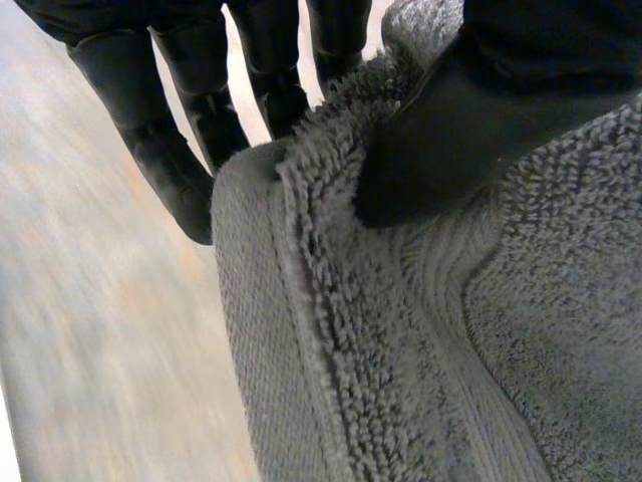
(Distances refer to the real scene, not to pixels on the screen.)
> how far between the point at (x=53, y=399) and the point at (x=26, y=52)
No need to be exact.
524 millimeters
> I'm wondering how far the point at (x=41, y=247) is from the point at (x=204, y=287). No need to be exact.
235 millimeters
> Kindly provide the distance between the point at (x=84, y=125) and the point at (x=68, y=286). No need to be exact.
248 millimeters
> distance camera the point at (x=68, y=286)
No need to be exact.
552 millimeters
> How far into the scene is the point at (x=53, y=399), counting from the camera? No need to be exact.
523 millimeters
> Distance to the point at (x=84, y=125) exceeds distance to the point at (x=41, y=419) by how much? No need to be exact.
84 millimeters
